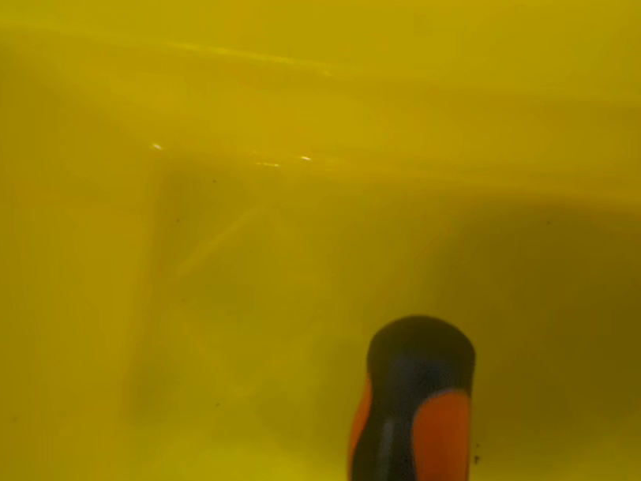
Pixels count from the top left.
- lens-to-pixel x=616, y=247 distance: 13.3 centimetres
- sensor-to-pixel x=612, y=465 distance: 13.1 centimetres
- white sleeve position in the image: no white sleeve visible
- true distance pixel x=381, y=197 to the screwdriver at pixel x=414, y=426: 7.4 centimetres
